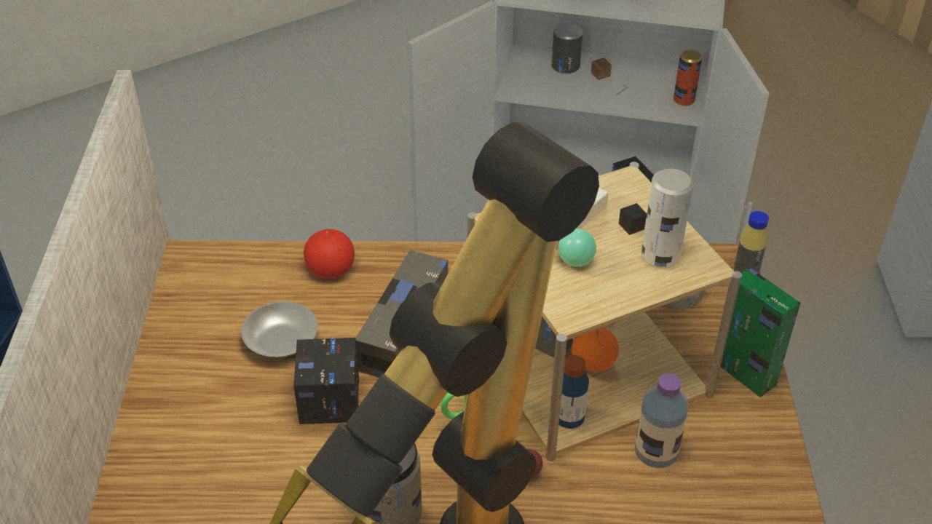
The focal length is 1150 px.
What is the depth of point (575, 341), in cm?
171.2
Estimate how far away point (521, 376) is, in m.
1.28
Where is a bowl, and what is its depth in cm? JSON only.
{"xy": [278, 328], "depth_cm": 180.1}
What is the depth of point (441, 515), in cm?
155.7
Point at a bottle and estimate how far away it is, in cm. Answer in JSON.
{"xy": [574, 392], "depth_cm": 160.0}
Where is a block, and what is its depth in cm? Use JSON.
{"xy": [633, 218], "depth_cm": 158.2}
